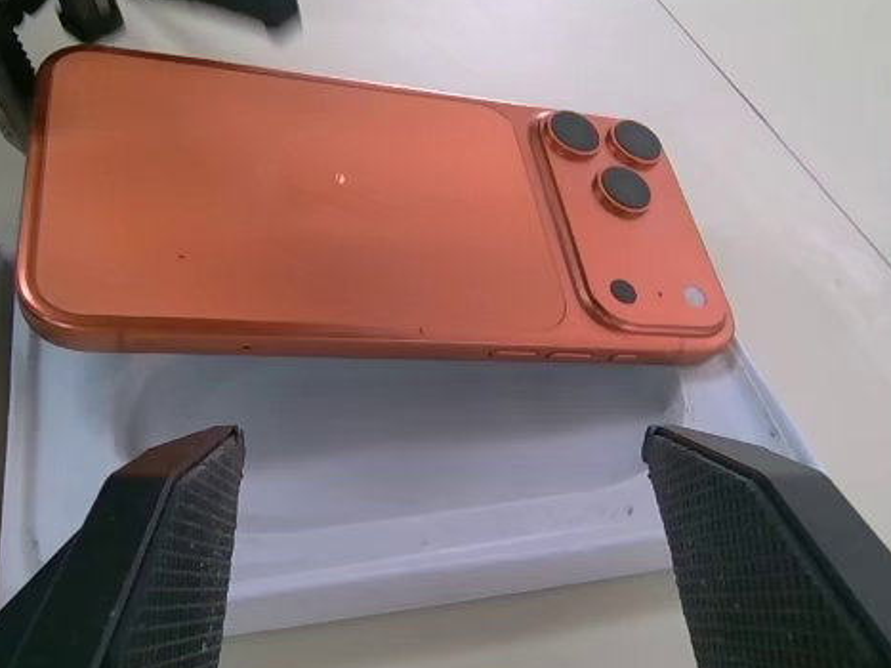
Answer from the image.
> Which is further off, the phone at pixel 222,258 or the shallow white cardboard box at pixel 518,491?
The shallow white cardboard box
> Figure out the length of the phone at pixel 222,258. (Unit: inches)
6.4 in
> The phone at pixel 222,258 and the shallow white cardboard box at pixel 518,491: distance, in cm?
8.6 cm
